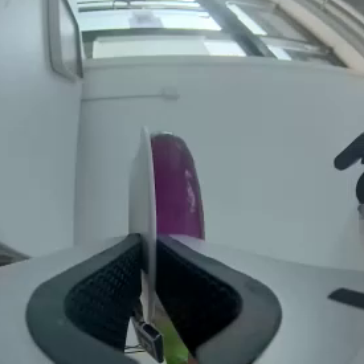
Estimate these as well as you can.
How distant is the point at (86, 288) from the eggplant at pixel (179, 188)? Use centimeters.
~7.2 centimeters

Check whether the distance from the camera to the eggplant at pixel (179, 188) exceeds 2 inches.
yes

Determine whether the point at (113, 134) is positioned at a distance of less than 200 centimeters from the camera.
yes

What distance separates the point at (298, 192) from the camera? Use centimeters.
~106.1 centimeters

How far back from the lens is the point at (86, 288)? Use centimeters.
~7.0 centimeters

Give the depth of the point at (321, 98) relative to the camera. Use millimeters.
~1411 millimeters

